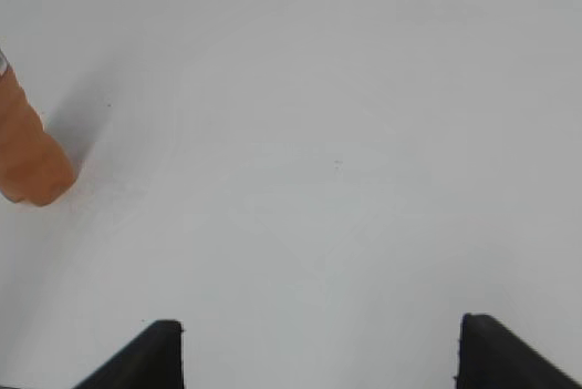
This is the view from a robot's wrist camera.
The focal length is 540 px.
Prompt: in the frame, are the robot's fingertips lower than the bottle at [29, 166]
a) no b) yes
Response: b

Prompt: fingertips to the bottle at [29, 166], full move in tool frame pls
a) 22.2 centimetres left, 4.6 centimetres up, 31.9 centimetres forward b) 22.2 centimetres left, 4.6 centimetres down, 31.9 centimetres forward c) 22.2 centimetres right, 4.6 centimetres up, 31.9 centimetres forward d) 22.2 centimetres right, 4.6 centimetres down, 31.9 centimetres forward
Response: b

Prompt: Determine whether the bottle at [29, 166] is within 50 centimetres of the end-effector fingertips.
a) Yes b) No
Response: a

